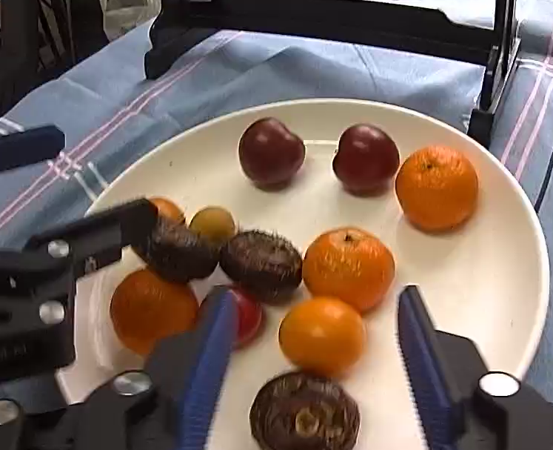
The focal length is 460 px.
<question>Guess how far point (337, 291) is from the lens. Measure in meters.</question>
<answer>0.204 meters.</answer>
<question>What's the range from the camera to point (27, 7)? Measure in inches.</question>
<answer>62.4 inches.</answer>
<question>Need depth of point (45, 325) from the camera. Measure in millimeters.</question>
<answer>104 millimeters.</answer>
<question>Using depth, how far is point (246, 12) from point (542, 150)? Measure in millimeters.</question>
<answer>309 millimeters.</answer>
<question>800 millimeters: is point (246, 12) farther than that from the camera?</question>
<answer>No.</answer>
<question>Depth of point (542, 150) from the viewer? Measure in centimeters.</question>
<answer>27.9 centimeters.</answer>
